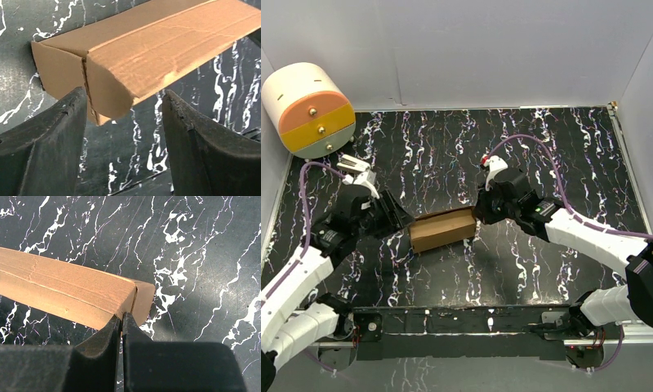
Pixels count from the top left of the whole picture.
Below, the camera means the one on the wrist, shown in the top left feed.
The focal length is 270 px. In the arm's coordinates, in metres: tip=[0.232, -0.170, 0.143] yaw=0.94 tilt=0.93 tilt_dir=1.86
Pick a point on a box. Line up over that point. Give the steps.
Box: at (160, 41)
Spot straight below the gripper: (88, 78)
Offset right in the picture ≈ 0.053 m
Offset up in the picture ≈ 0.022 m
Picture right, in the arm's axes = (cos(yaw), sin(yaw)) = (cos(0.94), sin(0.94)) = (0.590, 0.808)
Picture up, in the arm's axes = (-sin(yaw), cos(yaw)) = (-0.808, 0.590)
Move = offset right × picture right + offset up × picture up = 0.053 × (0.590, 0.808) + 0.022 × (-0.808, 0.590) = (0.013, 0.056) m
Goal = tip + move = (0.232, -0.170) + (0.013, 0.056) = (0.245, -0.114) m
Distance to move = √(0.013² + 0.056²) = 0.057 m
Already lined up (within 0.02 m)? 0.057 ≥ 0.02, so no
